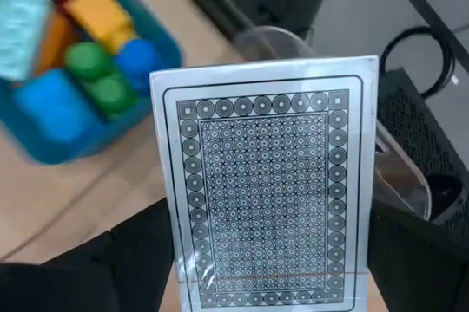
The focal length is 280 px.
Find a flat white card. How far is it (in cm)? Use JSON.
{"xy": [267, 174], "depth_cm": 8.8}
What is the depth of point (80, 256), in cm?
6.1
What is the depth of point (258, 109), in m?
0.083
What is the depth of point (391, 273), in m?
0.080
